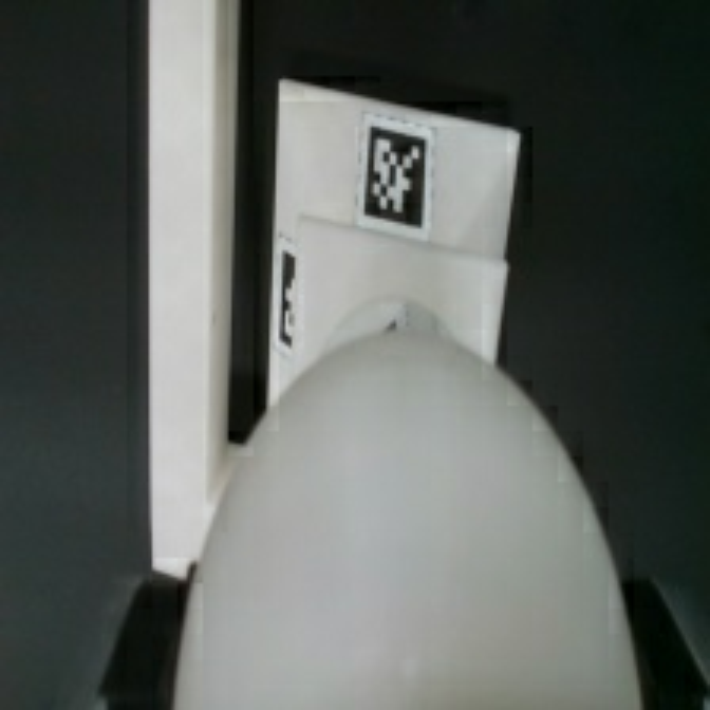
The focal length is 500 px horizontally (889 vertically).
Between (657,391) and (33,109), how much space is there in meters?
0.251

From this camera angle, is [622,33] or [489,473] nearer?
[489,473]

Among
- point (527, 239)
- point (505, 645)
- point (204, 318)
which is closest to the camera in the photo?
point (505, 645)

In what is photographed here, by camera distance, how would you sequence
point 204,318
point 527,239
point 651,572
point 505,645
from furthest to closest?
point 651,572, point 527,239, point 204,318, point 505,645

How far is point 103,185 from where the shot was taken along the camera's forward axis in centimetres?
19.2

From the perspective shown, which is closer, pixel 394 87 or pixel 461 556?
pixel 461 556

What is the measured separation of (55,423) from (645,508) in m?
0.249

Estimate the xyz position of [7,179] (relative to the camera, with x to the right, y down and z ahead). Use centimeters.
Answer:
(-13.4, -3.7, 19.1)

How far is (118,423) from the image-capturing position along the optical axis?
8.24 inches

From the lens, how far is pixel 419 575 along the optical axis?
61mm

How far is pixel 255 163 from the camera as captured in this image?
189 millimetres

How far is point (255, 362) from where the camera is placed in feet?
0.670

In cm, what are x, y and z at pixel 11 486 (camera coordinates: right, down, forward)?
(-15.0, 3.3, 21.5)

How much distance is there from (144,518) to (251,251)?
84 millimetres

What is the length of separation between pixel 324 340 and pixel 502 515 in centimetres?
7.7

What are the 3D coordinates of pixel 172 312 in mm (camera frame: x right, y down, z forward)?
(-63, -7, 169)

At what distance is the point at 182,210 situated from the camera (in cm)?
16.3

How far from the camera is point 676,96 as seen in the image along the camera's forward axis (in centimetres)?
18.4

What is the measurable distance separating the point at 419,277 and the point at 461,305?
1.2 centimetres

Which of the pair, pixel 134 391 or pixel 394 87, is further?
pixel 134 391

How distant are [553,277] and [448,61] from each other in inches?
2.47

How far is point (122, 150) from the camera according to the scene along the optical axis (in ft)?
0.620

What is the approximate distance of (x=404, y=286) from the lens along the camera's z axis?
0.132 meters
